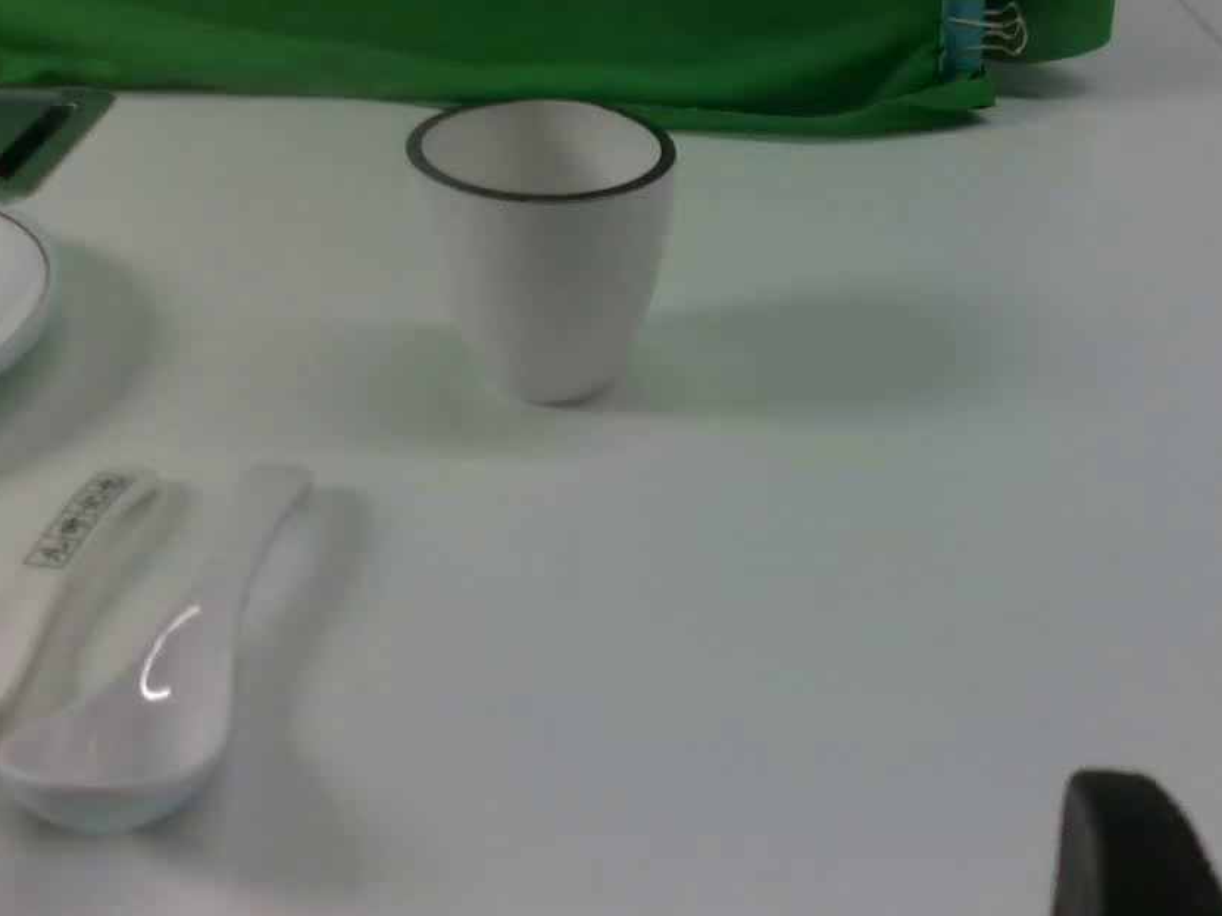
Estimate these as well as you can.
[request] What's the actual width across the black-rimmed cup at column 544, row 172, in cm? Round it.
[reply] Somewhere near 7 cm.
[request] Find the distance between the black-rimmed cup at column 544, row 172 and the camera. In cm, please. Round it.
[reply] Roughly 43 cm from the viewpoint.
